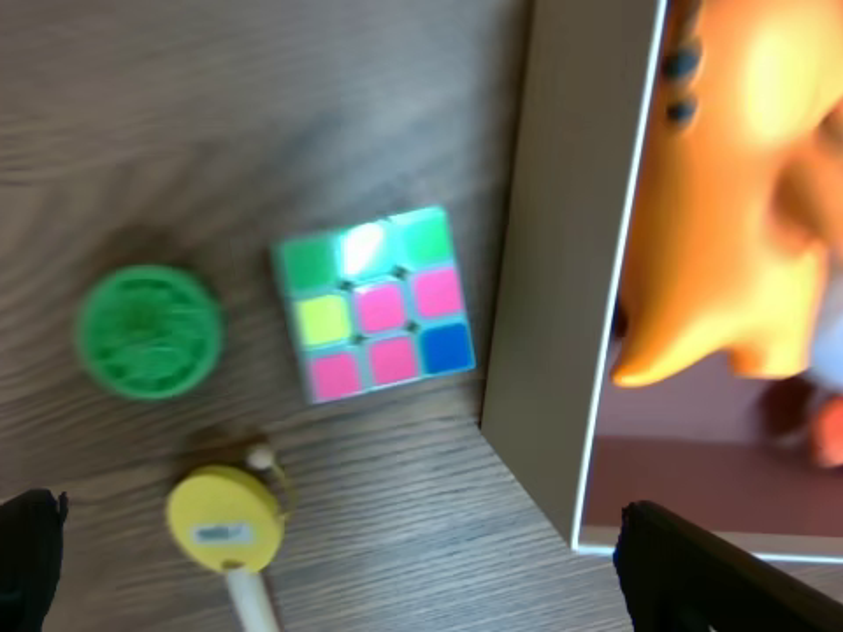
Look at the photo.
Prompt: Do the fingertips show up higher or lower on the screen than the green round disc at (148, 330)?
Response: The fingertips are lower in the picture.

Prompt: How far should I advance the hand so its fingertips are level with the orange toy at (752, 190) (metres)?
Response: Around 0.116 m to go.

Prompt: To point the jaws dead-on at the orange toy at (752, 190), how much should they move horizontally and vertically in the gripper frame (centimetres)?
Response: It's 13.6 cm right and 2.8 cm up in the gripper's frame.

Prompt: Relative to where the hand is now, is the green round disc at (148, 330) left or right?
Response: Going by the photo, left.

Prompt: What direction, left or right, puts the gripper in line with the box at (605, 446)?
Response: Looks like right.

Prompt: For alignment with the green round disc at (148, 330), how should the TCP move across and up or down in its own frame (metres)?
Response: It's 0.074 m left and 0.028 m down.

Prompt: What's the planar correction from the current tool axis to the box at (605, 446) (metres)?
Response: To center the box at (605, 446) on the tool axis, the gripper moves 0.116 m right and 0.089 m down.

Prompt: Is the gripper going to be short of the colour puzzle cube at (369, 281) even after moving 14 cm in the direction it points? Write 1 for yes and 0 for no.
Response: 0

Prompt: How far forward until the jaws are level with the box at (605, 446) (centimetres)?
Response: 13.0 cm in the pointing direction.

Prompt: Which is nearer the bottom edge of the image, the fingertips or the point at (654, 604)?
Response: The point at (654, 604) is closer to the bottom edge than the fingertips.

